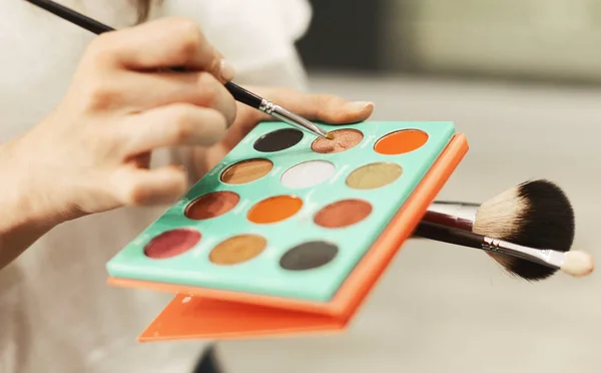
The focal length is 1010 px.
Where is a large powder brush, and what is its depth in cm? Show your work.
Position in the image: (515, 222)
Edges: (427, 212), (573, 230)
Span in pixels = sqrt((573 - 427)^2 + (230 - 212)^2) = 147 px
Physical span: about 7.1 cm
Distance = focal length * physical span / span in pixels = 1010 * 7.1 / 147 = 48.8 cm
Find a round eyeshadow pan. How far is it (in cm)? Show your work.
Position in the image: (309, 256)
Edges: (279, 263), (338, 249)
Span in pixels = sqrt((338 - 279)^2 + (263 - 249)^2) = 61 px
Physical span: about 2.5 cm
Distance = focal length * physical span / span in pixels = 1010 * 2.5 / 61 = 41.4 cm
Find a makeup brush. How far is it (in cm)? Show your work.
Position in the image: (512, 250)
Edges: (418, 228), (594, 266)
Span in pixels = sqrt((594 - 418)^2 + (266 - 228)^2) = 180 px
Physical span: about 8.4 cm
Distance = focal length * physical span / span in pixels = 1010 * 8.4 / 180 = 47.1 cm
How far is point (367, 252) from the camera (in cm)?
41.8
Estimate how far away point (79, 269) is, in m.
0.575
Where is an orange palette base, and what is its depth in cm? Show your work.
Position in the image: (294, 312)
Edges: (138, 339), (466, 152)
Span in pixels = sqrt((466 - 138)^2 + (339 - 152)^2) = 378 px
Physical span: about 15.9 cm
Distance = focal length * physical span / span in pixels = 1010 * 15.9 / 378 = 42.5 cm
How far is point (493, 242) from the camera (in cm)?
47.1
